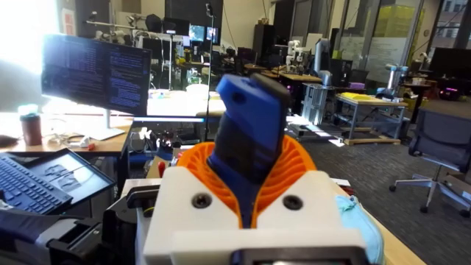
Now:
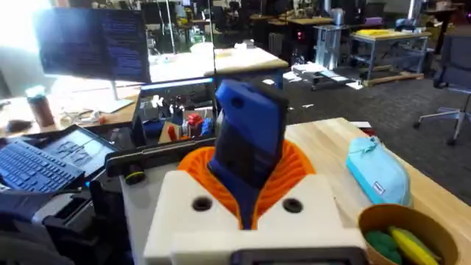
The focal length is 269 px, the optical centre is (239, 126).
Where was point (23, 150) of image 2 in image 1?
[10, 168]
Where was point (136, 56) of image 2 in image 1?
[137, 90]
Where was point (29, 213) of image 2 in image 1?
[34, 235]
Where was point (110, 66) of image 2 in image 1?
[109, 96]
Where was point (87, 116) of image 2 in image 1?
[77, 141]
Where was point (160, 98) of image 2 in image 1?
[148, 130]
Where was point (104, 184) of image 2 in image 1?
[118, 214]
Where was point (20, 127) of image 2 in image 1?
[6, 143]
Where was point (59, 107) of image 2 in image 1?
[49, 127]
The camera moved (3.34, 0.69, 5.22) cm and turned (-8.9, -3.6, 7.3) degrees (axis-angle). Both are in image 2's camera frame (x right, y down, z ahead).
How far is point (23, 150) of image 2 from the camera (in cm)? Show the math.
In image 1: (10, 168)
Lens distortion: small
Without the rotation = (10, 168) rotated by (8.9, 3.6, -7.3) degrees = (46, 151)
Shift in x = 46 - 23 = 23 px
Pixels from centre = 46 - 239 = -193 px
Depth = (focal length * move right - pixels from centre * move ahead) / shift = (269 * 3.34 - (-193) * 5.22) / 23 = (898.46 - (-1007.46)) / 23 = 1905.92 / 23 = 82.9 cm
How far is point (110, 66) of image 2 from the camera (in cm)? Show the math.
In image 1: (109, 96)
Lens distortion: small
Without the rotation = (109, 96) rotated by (8.9, 3.6, -7.3) degrees = (121, 70)
Shift in x = 121 - 110 = 11 px
Pixels from centre = 121 - 239 = -118 px
Depth = (focal length * move right - pixels from centre * move ahead) / shift = (269 * 3.34 - (-118) * 5.22) / 11 = (898.46 - (-615.96)) / 11 = 1514.42 / 11 = 137.7 cm
